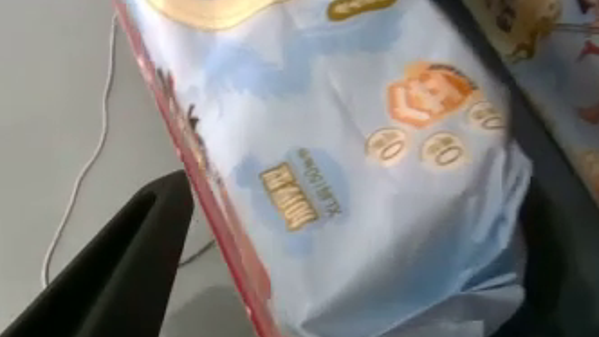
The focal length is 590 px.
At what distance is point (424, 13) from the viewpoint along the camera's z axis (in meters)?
0.151

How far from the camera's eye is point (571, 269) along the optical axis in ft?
0.696

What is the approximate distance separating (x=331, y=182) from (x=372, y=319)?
0.032 m

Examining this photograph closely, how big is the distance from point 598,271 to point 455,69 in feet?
0.393

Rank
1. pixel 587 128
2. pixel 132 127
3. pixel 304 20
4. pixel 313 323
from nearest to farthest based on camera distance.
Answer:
pixel 313 323 < pixel 304 20 < pixel 587 128 < pixel 132 127

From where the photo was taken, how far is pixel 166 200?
0.114m

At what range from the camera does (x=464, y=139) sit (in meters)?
0.130

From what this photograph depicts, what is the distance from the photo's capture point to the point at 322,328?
12.6 centimetres

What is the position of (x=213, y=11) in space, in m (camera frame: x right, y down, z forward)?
(-0.022, -0.042, 0.166)

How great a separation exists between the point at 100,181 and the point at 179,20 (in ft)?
4.285

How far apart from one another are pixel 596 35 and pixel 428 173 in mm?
100

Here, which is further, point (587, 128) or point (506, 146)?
point (587, 128)

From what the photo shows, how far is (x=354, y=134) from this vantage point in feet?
0.453

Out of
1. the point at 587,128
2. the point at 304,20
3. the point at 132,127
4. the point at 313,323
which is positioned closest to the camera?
the point at 313,323

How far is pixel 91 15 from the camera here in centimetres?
164.6

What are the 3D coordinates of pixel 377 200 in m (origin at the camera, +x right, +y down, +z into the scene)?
(0.018, 0.007, 0.128)

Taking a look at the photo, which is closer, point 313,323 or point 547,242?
point 313,323

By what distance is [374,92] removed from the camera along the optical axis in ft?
0.467

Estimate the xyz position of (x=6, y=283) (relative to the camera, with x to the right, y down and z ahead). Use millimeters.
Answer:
(-629, 253, 1336)

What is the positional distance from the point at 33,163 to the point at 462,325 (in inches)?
58.40

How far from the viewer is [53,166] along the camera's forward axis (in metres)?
1.450

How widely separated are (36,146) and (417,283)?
1.508 meters

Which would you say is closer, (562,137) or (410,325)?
(410,325)
